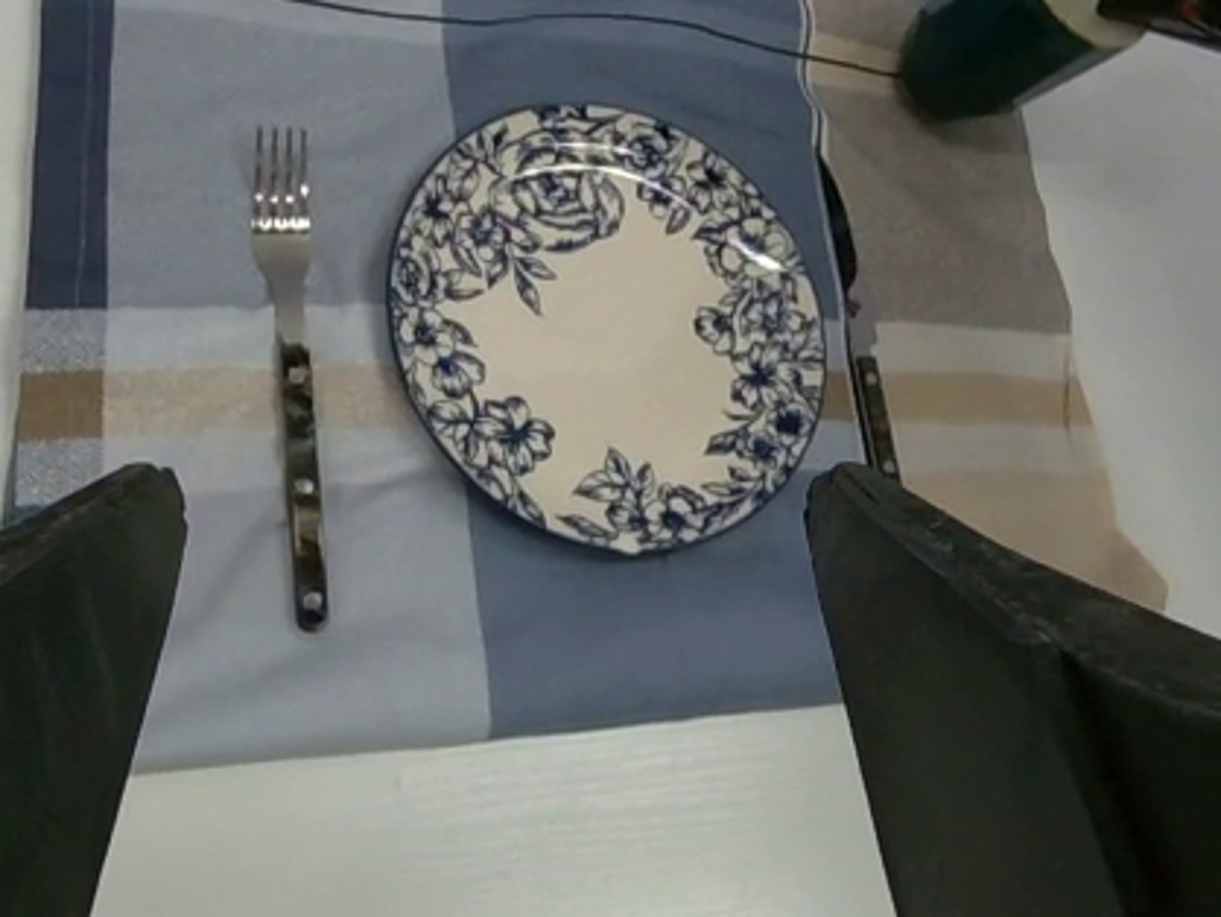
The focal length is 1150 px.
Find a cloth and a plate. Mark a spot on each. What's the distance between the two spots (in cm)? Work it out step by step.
Cloth: pixel (217, 7), depth: about 51.0 cm
Plate: pixel (606, 325), depth: about 53.0 cm
Difference across the image: about 22.6 cm
Depth difference = 53.0 - 51.0 = 2.0 cm
Straight-line distance = sqrt(difference across the image^2 + depth difference^2) = sqrt(22.6^2 + 2.0^2) = 22.7 cm
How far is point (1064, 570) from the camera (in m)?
0.581
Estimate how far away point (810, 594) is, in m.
0.522
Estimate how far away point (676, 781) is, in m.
0.484
